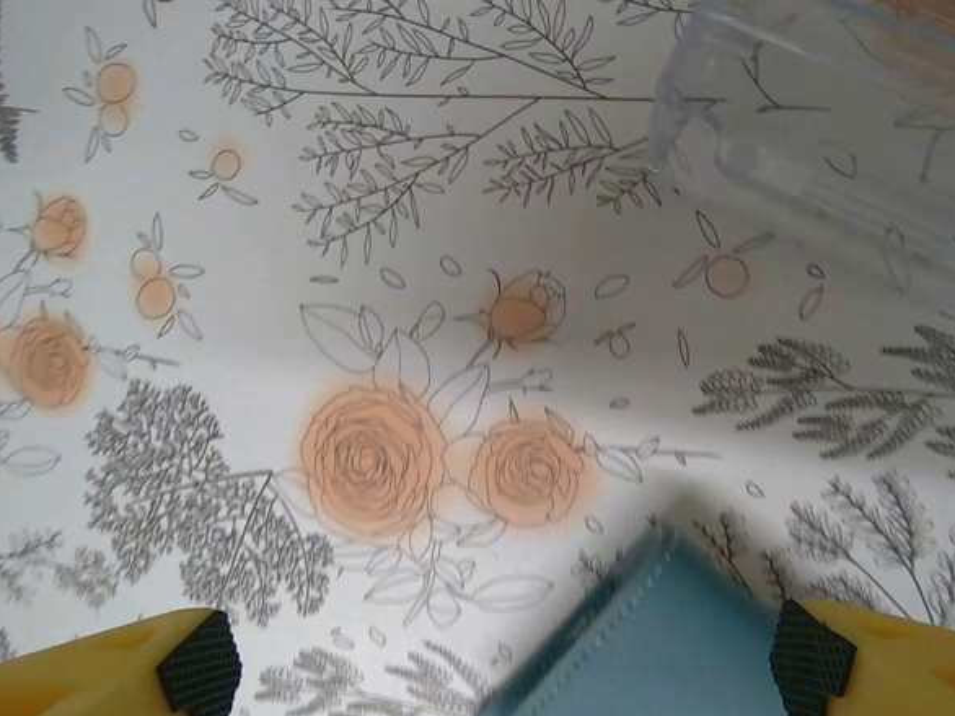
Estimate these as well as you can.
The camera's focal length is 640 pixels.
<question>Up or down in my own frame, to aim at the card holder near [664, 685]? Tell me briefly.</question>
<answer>Down in the wrist-cam view.</answer>
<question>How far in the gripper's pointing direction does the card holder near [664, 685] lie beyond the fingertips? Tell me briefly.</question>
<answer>Close to 0.028 m.</answer>
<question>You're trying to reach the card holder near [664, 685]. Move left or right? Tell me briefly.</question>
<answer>The card holder near [664, 685]? right.</answer>
